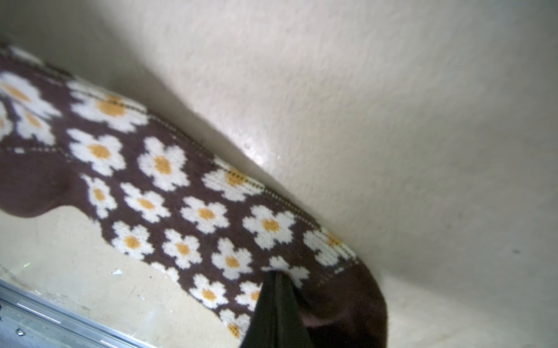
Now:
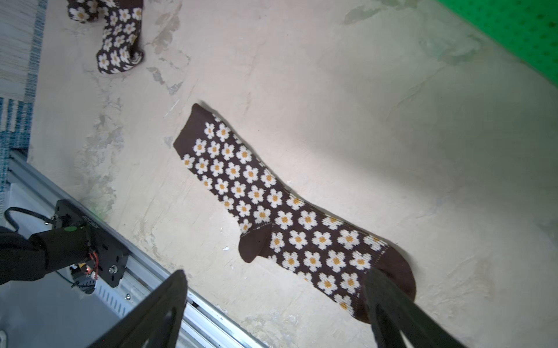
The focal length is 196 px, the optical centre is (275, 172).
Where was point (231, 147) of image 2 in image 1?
out of view
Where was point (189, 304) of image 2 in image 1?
[108, 335]
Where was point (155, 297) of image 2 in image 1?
on the gripper
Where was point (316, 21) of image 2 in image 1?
out of view
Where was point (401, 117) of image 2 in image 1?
out of view
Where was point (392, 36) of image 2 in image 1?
out of view
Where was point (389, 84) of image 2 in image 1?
out of view
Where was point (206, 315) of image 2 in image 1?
out of view
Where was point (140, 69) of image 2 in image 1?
out of view
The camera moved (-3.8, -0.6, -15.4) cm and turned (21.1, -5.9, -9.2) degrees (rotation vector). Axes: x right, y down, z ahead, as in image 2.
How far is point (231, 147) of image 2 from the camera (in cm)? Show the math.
In image 1: out of view, so can't triangulate
Depth by eye ~ 25.1 cm
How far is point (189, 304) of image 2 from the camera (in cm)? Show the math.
In image 1: (108, 335)
Lens distortion: small, but non-square pixels can throw off triangulation
Depth by eye ~ 29.6 cm
